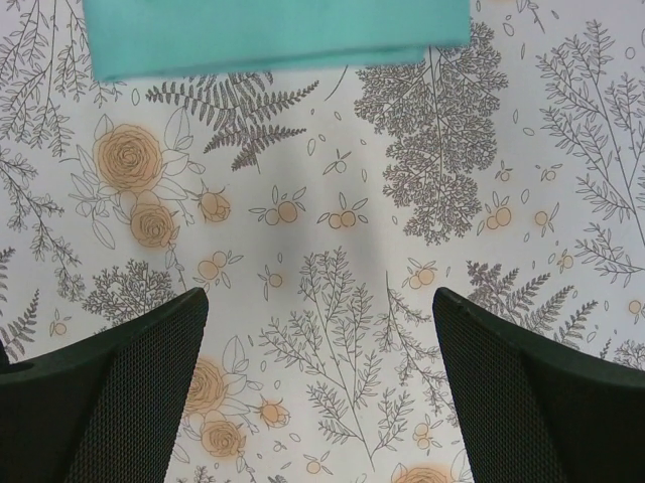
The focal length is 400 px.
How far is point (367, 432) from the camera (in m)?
0.263
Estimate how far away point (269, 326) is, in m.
0.250
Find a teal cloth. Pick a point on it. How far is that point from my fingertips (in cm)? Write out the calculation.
Where the fingertips would meet: at (319, 296), depth ≈ 14.9 cm
Teal cloth: at (139, 37), depth ≈ 21.9 cm
Ahead = object depth − fingertip depth = 21.9 − 14.9 = 7.0 cm
Right of the fingertips ≈ -10.1 cm
Down from the fingertips ≈ -13.6 cm
Distance = √(ahead² + right² + down²) = √(7.0² + (-10.1)² + (-13.6)²) = 18.3 cm
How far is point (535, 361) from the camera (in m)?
0.080
